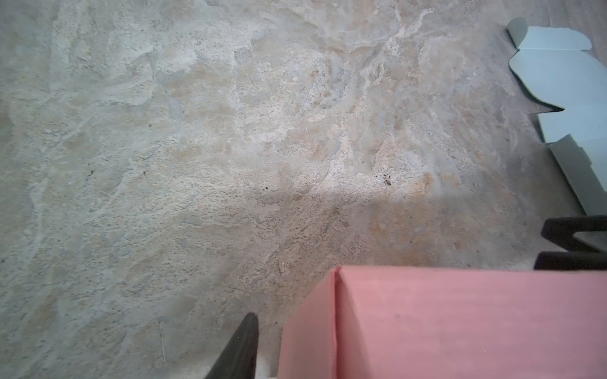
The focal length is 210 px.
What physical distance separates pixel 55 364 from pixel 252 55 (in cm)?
25.7

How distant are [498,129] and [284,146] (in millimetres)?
263

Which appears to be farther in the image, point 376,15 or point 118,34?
point 376,15

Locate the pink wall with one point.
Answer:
(460, 321)

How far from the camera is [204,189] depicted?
0.165m

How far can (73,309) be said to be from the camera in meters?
0.130

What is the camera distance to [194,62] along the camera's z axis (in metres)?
0.193

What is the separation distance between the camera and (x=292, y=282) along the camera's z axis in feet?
0.523

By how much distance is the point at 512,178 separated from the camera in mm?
236

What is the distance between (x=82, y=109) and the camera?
0.163 meters

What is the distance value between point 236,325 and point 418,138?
235 millimetres

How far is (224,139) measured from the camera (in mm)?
179

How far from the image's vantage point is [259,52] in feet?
0.694

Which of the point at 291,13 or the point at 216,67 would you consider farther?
the point at 291,13

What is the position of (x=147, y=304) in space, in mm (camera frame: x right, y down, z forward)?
(-95, 63, 138)

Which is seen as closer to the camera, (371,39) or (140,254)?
(140,254)

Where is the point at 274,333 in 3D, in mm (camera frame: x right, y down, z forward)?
(-13, 86, 148)

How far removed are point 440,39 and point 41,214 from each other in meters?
0.436
